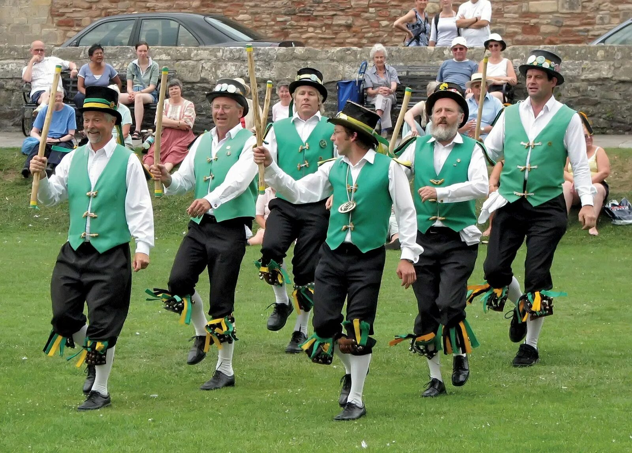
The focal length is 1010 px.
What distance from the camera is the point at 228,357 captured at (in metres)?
7.39

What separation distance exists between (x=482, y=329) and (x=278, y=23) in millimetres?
15670

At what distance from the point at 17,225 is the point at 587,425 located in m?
10.2

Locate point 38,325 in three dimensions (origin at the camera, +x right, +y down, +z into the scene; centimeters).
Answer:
(-250, 89, 909)

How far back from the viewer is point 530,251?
767cm

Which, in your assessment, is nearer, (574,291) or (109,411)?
(109,411)

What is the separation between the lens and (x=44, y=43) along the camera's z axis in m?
24.9

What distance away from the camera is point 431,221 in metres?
7.06

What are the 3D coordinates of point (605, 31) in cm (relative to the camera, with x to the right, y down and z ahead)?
(629, -424, 2192)

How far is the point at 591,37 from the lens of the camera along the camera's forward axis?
72.4 feet

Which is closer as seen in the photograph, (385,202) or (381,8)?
(385,202)

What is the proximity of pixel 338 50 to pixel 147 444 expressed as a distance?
12.7 meters

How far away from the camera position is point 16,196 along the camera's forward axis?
1523 centimetres

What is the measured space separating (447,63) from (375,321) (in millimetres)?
6847

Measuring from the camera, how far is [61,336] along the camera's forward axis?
267 inches

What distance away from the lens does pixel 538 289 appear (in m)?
7.65

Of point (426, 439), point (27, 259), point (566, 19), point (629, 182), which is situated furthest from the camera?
point (566, 19)

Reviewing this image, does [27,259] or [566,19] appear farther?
[566,19]

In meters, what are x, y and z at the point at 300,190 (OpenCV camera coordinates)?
(-0.10, -0.25, 6.94)

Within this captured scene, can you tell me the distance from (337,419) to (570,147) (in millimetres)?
2860

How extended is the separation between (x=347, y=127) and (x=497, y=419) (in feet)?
6.75

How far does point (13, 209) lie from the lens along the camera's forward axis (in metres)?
14.8

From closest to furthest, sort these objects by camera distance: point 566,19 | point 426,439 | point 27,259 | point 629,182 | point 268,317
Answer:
point 426,439
point 268,317
point 27,259
point 629,182
point 566,19
